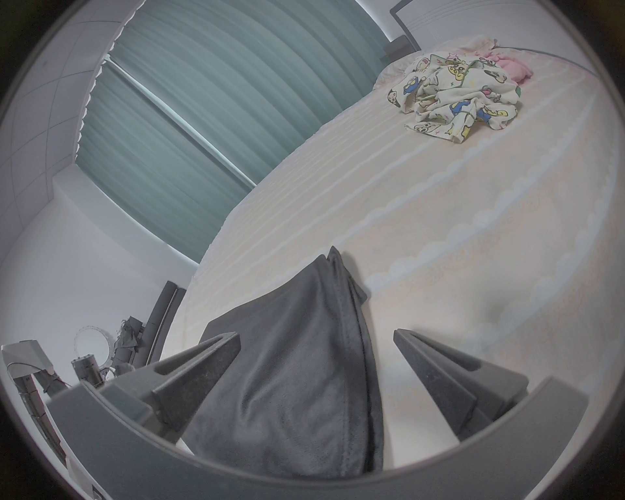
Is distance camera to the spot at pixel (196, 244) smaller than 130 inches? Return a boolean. true
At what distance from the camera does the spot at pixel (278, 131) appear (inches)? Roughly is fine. The spot at pixel (278, 131) sits about 49 inches away.
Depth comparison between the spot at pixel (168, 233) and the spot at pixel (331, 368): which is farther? The spot at pixel (168, 233), I'd say.
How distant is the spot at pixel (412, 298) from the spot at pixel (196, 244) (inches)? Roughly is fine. Around 98 inches.
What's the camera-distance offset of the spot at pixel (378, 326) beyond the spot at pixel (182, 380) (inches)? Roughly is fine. Roughly 3 inches.
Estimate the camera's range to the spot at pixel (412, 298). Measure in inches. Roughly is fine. 5 inches from the camera.
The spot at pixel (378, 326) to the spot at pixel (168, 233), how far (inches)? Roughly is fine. Roughly 103 inches in a straight line.
